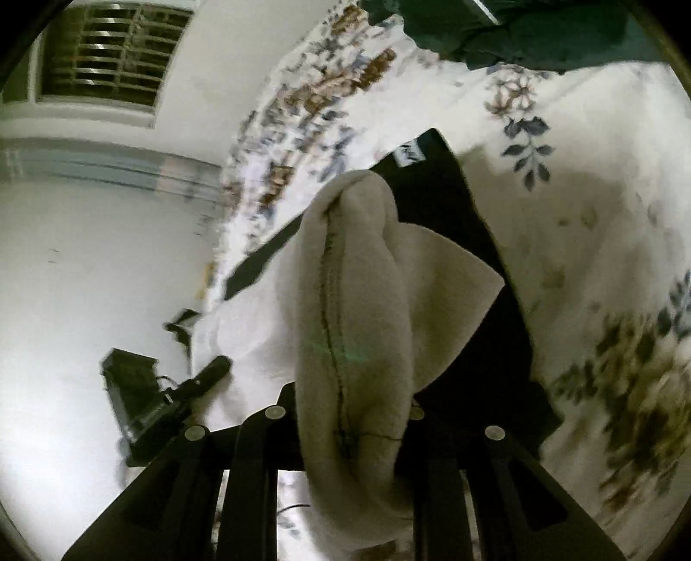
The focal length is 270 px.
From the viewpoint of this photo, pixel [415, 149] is 193 mm away.
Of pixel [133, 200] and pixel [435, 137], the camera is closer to pixel [435, 137].
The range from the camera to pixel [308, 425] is 72 mm.
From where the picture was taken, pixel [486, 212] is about 226 mm away.
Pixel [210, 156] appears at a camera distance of 1526 mm.
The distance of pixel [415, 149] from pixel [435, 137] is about 21 mm.
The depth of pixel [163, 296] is 1582 mm.
